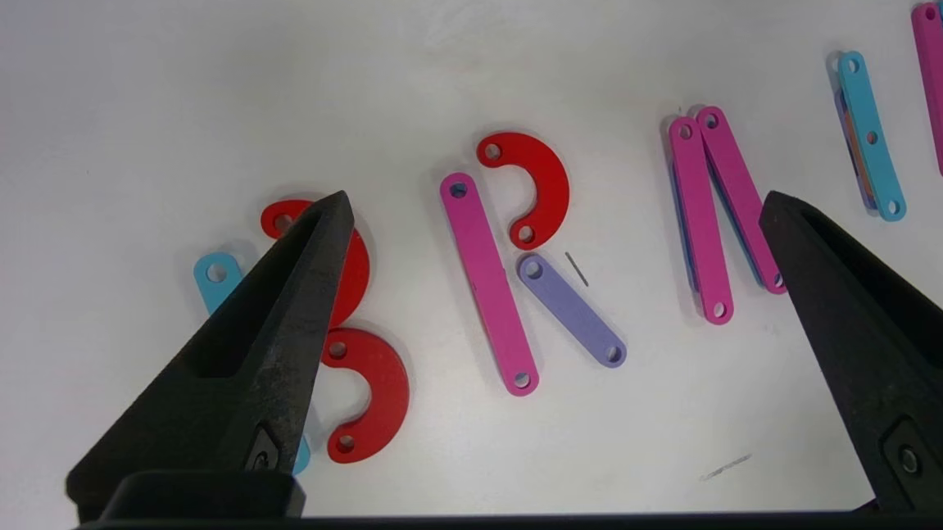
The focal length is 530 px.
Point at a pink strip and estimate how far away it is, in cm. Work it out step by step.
Position in the image: (475, 242)
Endpoints: (452, 174), (526, 394)
Apparent size = √((526 - 452)² + (394 - 174)²) = 232 px
True size ≈ 13.2 cm
Depth = focal length × true size / apparent size = 530 × 13.2 / 232 = 30.2 cm
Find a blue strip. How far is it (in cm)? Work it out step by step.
Position in the image: (854, 76)
Endpoints: (846, 53), (894, 220)
Apparent size = √((894 - 846)² + (220 - 53)²) = 174 px
True size ≈ 11.9 cm
Depth = focal length × true size / apparent size = 530 × 11.9 / 174 = 36.2 cm
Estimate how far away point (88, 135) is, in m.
0.257
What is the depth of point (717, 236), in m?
0.328
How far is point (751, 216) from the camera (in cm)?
33.3
